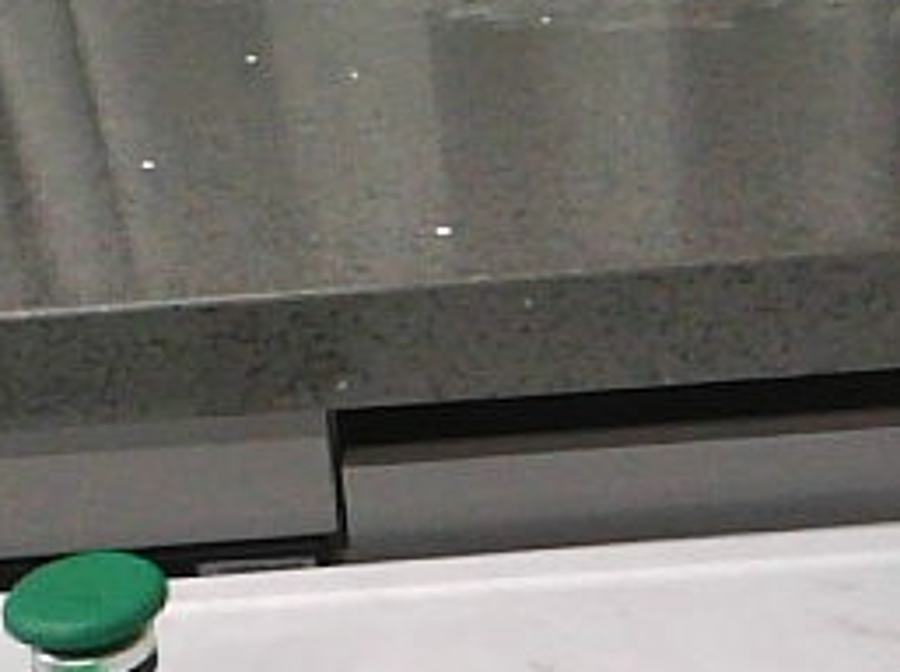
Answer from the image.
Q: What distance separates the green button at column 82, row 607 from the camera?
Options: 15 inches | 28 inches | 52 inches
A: 15 inches
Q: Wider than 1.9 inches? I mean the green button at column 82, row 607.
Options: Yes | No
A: No
